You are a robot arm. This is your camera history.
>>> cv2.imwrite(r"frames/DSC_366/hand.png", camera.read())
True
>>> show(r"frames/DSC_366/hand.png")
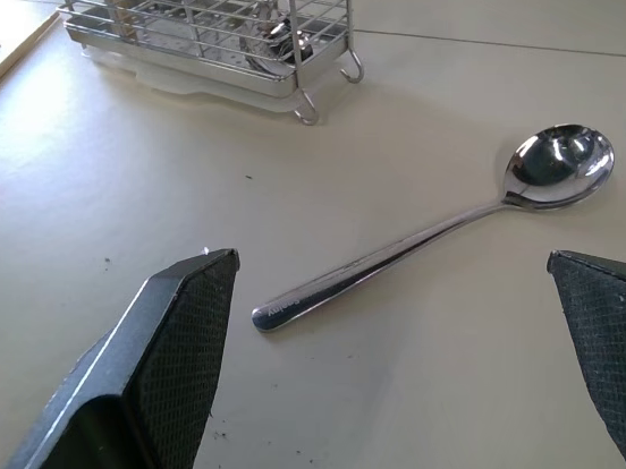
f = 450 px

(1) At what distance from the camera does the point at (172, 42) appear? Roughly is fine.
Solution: about 12 inches
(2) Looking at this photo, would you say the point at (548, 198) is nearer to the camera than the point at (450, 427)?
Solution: no
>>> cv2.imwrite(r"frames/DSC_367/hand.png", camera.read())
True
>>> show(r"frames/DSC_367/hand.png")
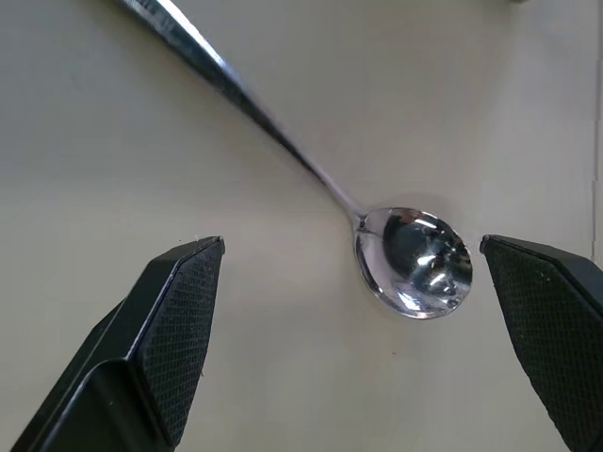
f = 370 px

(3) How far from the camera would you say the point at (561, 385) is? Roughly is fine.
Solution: about 3 inches
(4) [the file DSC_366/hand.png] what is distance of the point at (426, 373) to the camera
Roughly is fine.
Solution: about 6 inches
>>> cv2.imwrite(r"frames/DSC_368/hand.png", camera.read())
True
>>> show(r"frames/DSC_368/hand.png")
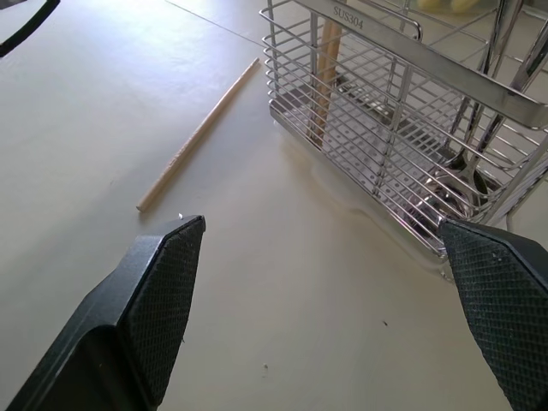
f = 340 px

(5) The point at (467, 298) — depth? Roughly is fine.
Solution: about 3 inches
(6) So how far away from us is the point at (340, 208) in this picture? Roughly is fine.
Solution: about 11 inches
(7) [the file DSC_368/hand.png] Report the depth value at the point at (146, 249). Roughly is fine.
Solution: about 3 inches
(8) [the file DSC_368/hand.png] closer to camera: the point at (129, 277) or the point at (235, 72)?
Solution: the point at (129, 277)
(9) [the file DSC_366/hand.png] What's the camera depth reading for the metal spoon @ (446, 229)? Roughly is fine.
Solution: about 7 inches
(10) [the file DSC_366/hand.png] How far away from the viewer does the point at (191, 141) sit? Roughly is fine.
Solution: about 10 inches
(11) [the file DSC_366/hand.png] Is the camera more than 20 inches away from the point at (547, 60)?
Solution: no
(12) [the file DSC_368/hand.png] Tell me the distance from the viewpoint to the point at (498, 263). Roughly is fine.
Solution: about 3 inches
